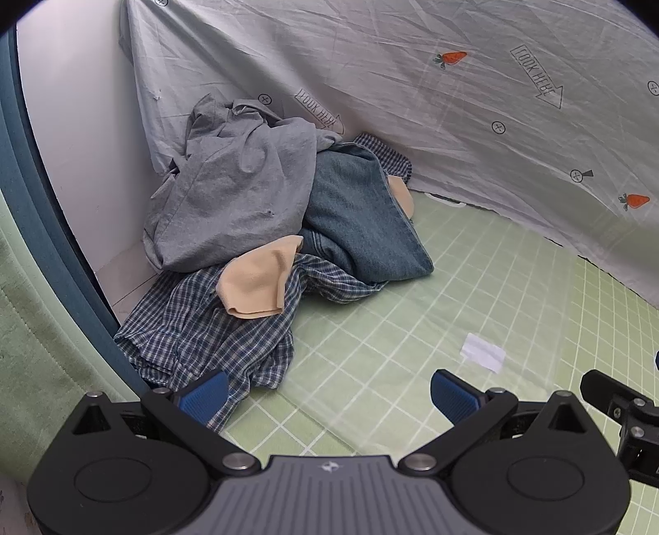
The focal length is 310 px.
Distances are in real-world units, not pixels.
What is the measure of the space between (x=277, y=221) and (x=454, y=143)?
0.45 metres

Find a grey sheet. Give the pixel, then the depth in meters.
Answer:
(453, 103), 0.507 meters

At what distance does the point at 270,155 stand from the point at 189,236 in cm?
16.5

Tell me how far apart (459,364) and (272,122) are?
1.785 ft

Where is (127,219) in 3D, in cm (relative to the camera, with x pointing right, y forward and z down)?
(-39.4, 49.9, -15.7)

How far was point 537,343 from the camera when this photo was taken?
0.35m

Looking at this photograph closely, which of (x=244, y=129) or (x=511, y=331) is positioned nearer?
(x=511, y=331)

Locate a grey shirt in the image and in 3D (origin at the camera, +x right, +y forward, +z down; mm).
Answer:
(230, 198), at (-138, 405, -144)

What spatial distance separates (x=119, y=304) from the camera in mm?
409

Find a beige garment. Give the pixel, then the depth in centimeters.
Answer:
[255, 284], 30.0 centimeters

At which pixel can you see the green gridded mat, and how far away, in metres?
(474, 296), 0.413 metres

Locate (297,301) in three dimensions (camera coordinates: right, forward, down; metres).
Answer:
(-0.035, 0.357, 0.002)

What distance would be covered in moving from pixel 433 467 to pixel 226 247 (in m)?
0.36

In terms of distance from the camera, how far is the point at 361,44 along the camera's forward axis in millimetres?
475

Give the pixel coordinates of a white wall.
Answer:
(73,124)

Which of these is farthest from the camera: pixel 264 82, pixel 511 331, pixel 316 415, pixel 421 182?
pixel 421 182

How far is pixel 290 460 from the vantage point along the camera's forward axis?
0.199ft

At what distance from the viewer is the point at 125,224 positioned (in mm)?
499

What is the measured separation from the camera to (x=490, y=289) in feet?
1.39

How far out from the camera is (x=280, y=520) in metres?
0.04

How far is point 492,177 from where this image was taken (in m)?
0.56

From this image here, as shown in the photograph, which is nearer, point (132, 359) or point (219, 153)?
point (132, 359)

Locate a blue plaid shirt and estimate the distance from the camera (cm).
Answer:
[197,338], 29.5 cm
